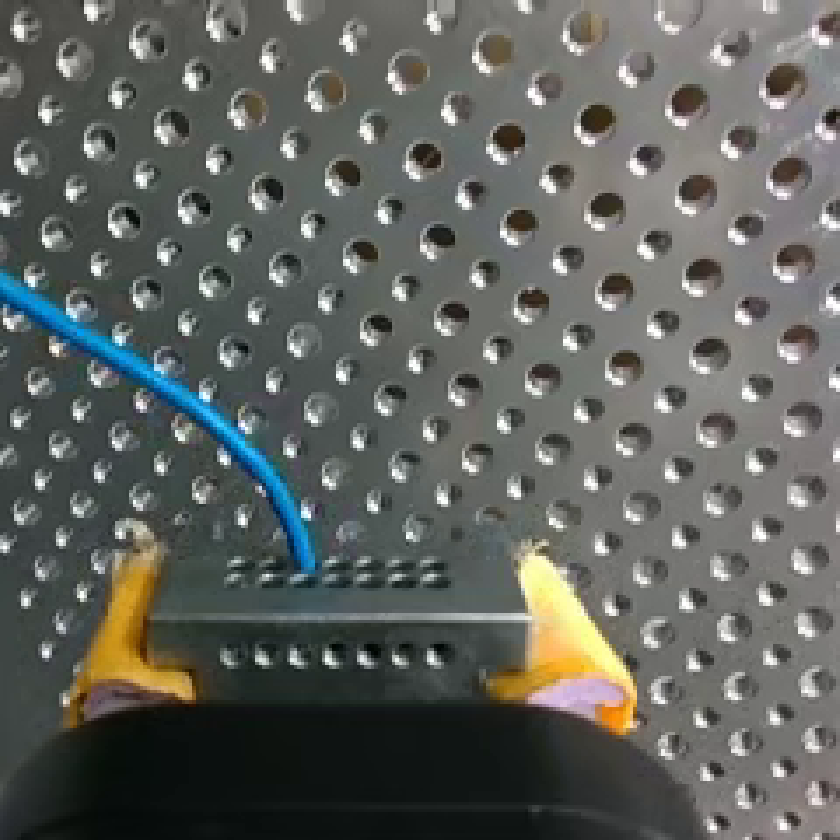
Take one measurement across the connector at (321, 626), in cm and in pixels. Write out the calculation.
Real size ≈ 3.9 cm
Edge pixels: (152, 633), (526, 619)
Size in pixels = √((526 − 152)² + (633 − 619)²) = 374 px
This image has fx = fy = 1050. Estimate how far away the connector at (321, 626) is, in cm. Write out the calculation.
Distance from the camera = focal length × real size / size in pixels = 1050 × 3.9 / 374 = 10.9 cm
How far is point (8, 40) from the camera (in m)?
0.263
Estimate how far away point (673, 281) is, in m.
0.255
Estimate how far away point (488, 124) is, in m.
0.248
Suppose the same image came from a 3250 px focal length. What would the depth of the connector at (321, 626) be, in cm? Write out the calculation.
Distance from the camera = focal length × real size / size in pixels = 3250 × 3.9 / 374 = 33.9 cm
